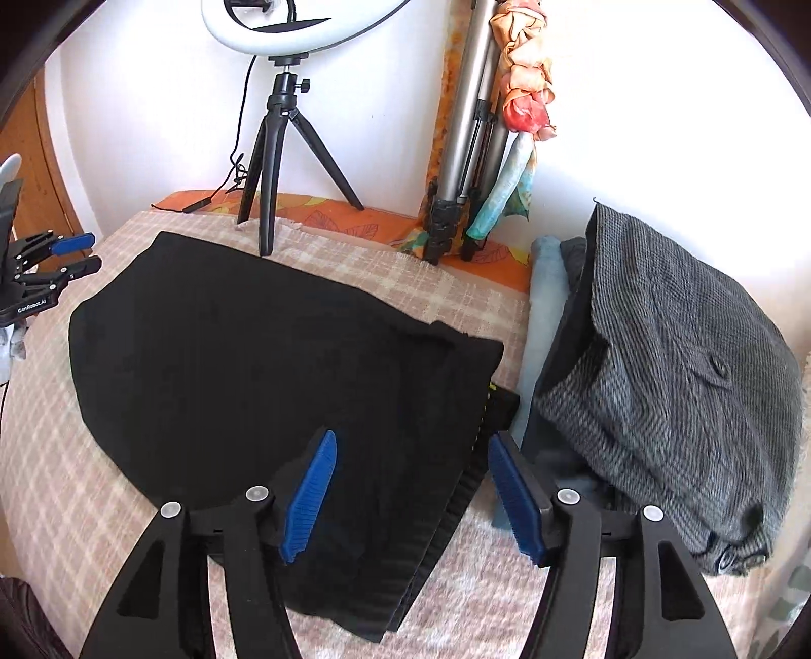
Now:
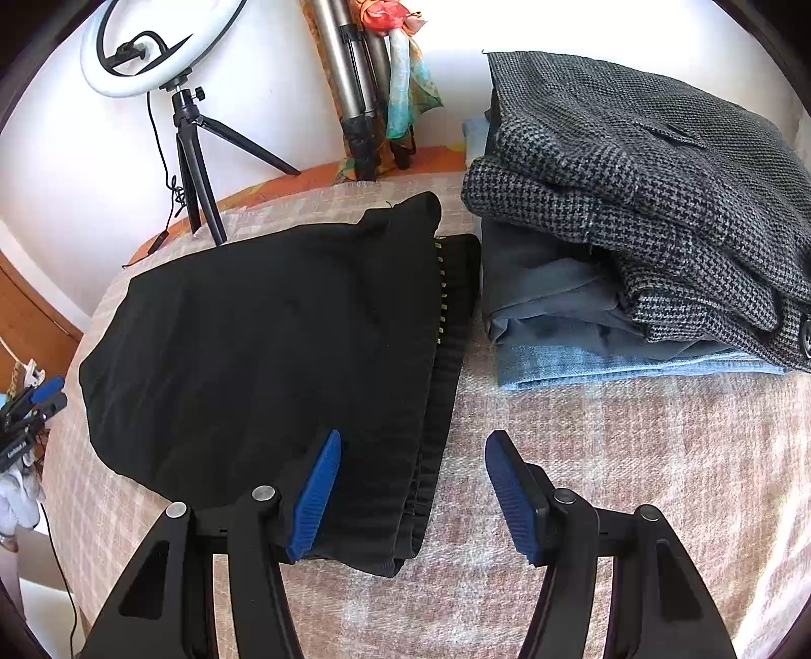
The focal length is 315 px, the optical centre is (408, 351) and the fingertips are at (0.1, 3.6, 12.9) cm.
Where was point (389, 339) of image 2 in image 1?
[420, 458]
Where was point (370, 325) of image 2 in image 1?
[403, 431]
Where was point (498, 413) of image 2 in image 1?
[483, 543]
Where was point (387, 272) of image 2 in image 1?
[435, 394]
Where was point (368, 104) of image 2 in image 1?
[465, 188]
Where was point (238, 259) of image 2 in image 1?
[281, 286]
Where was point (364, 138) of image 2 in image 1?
[447, 224]
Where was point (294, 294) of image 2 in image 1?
[332, 355]
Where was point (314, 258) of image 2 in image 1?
[366, 335]
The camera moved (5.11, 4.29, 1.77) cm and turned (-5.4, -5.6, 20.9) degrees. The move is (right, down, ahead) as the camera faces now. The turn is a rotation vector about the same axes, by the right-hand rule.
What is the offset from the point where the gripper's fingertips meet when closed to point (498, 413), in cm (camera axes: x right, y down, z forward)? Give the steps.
In image 1: (483, 543)
Lens distortion: too large to triangulate
Estimated depth: about 13.8 cm
Right of the camera: about 4.1 cm
Down from the camera: about 2.9 cm
Offset = (right, down, depth) - fingertips = (4.1, 2.9, 13.8) - (0.1, 3.6, 12.9) = (4.0, -0.7, 0.9) cm
Between the fingers? maybe
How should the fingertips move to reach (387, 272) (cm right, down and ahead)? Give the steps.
In image 1: (435, 394)
Lens distortion: small
With the camera's turn undone = (435, 394) rotated by (5.4, 5.6, -20.9) degrees = (474, 347)
Disparity in x = 474 - 387 = 87 px
Pixels from centre = 474 - 408 = 66 px
Depth = (focal length * move right - pixels from centre * move ahead) / disparity = (315 * 5.11 - 66 * 1.77) / 87 = (1609.65 - 116.82) / 87 = 1492.83 / 87 = 17.2 cm
Right of the camera = (x - centre x) * depth / focal length = (387 - 408) * 17.2 / 315 = -1.1 cm
Down from the camera = (y - centre y) * depth / focal length = (272 - 351) * 17.2 / 315 = -4.3 cm
Offset = (right, down, depth) - fingertips = (-1.1, -4.3, 17.2) - (0.1, 3.6, 12.9) = (-1.2, -7.9, 4.3) cm
Between the fingers? no
